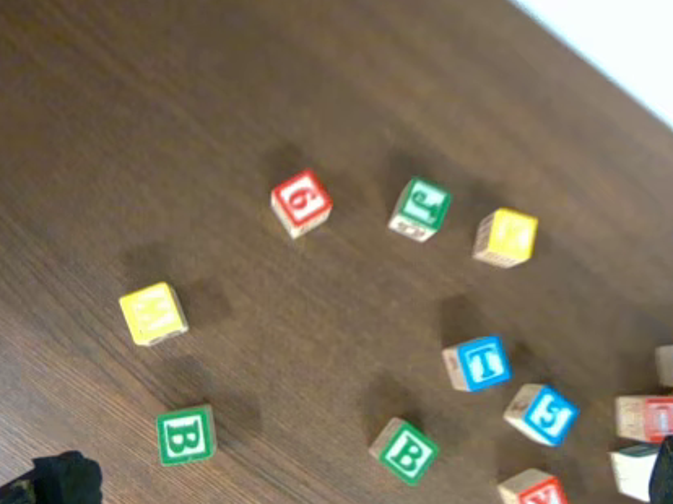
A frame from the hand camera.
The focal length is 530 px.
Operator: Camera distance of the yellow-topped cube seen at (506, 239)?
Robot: about 14.5 inches
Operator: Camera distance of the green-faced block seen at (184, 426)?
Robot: about 12.6 inches
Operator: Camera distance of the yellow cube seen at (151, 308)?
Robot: about 12.8 inches
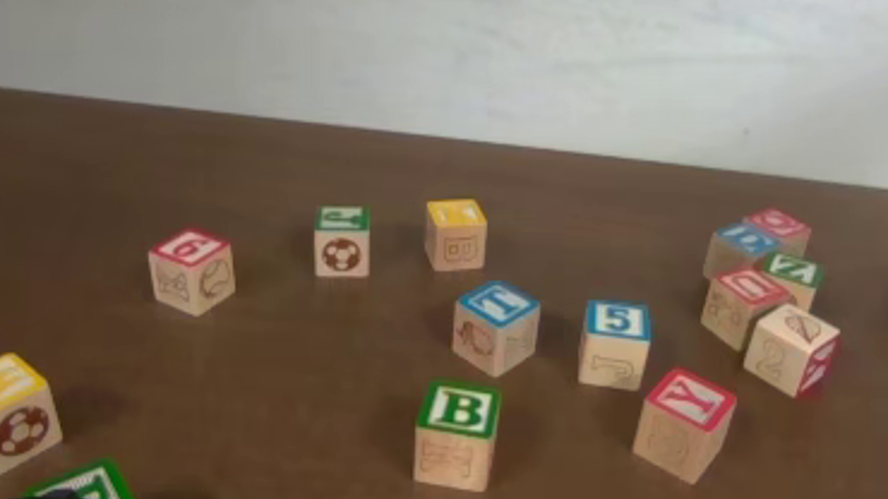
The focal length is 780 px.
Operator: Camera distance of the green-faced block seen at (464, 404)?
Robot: about 12.5 inches
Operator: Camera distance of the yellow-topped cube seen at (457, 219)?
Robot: about 17.8 inches
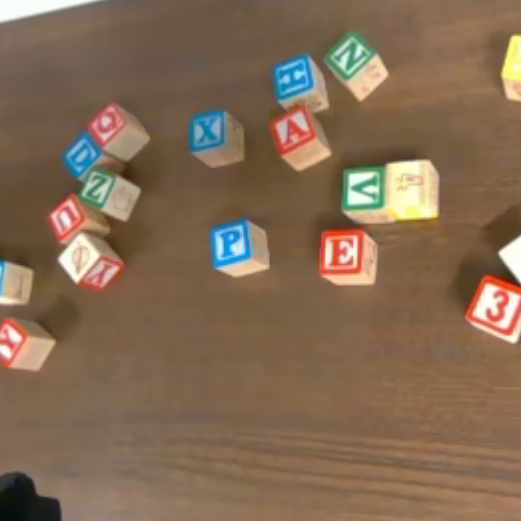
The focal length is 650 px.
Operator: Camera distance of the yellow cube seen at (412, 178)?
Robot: about 16.8 inches
